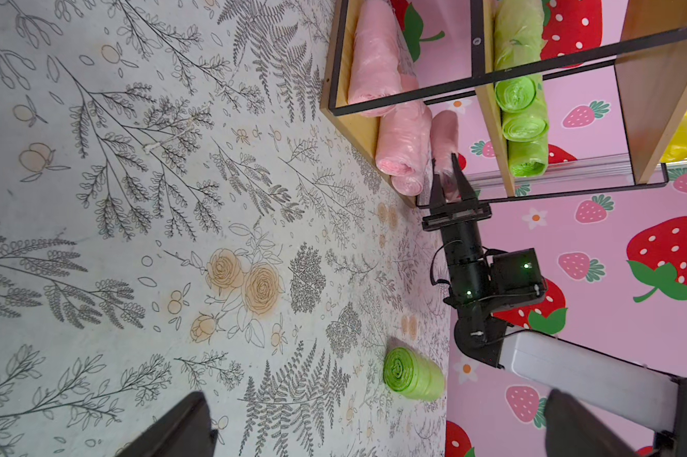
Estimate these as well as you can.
1. If the wrist camera were aimed at the outermost pink roll near column 374, row 83, which way should it pan to aim at the light green roll near column 526, row 124, right or left?
right
2. When passing the outermost pink roll near column 374, row 83 over to the light green roll near column 526, row 124, does the object travel leftward in the photo?
no
